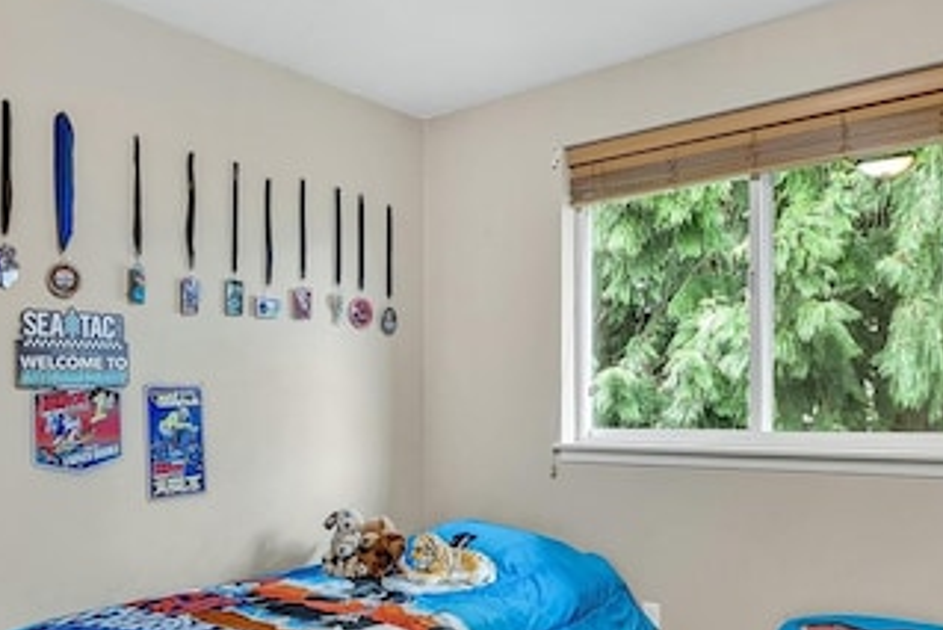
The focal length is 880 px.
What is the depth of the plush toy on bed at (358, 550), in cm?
299.6
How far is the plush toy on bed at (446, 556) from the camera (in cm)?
293.8
